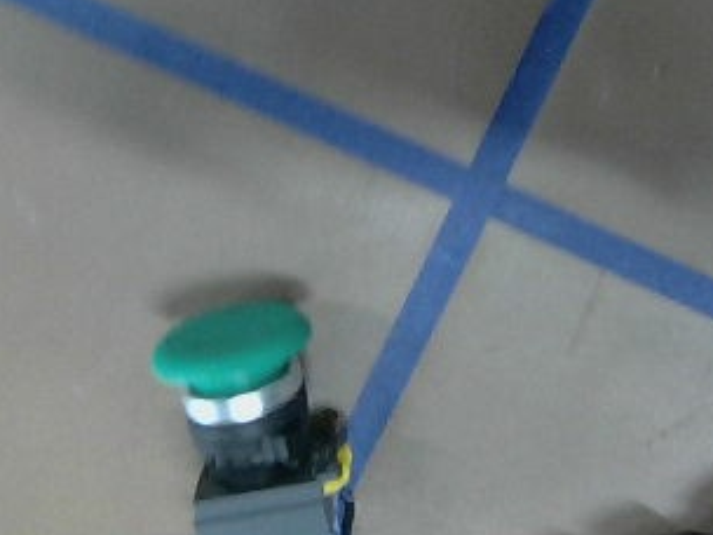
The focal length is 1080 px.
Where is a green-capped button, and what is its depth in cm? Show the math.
Position in the image: (226, 350)
Edge pixels: (156, 372), (310, 328)
Size in pixels = sqrt((310 - 156)^2 + (372 - 328)^2) = 160 px
Physical size ≈ 4.0 cm
Distance from the camera = focal length * physical size / size in pixels = 1080 * 4.0 / 160 = 27.0 cm
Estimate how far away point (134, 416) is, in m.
0.291
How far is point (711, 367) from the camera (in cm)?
28.7
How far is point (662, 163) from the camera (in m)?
0.274
